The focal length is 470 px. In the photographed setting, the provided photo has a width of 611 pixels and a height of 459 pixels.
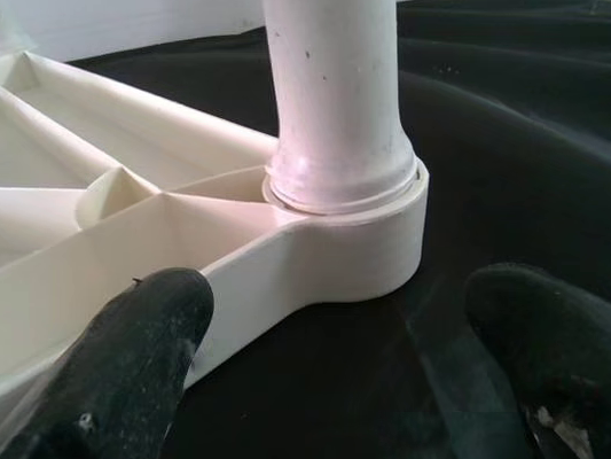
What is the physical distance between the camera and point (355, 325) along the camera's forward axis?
0.152 metres

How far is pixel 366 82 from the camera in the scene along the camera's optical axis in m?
0.123

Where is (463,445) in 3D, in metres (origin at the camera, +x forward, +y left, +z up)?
(0.116, -0.040, -0.055)

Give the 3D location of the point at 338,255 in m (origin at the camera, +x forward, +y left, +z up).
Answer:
(0.145, -0.010, -0.008)

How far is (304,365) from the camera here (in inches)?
5.55

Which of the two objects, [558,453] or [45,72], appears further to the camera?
[45,72]

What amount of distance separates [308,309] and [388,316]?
0.088ft

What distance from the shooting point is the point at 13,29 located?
17.86 inches

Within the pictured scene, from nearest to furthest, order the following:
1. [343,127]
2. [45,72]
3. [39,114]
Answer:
[343,127] < [39,114] < [45,72]

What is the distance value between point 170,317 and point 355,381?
0.250 ft

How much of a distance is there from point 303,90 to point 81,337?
8.6 cm

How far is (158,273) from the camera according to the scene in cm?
8.7

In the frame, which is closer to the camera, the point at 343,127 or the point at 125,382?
the point at 125,382

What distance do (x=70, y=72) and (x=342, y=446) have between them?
34.8cm

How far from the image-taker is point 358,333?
149mm

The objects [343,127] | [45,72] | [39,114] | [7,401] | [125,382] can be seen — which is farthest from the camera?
[45,72]

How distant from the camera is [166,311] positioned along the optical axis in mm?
75

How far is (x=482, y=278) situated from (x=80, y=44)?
1.695 ft

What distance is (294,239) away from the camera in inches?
5.49

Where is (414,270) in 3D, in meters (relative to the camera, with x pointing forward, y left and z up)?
(0.164, -0.039, -0.014)

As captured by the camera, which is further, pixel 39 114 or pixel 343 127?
pixel 39 114

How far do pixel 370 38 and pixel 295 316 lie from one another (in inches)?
3.52

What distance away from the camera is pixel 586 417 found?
63 mm
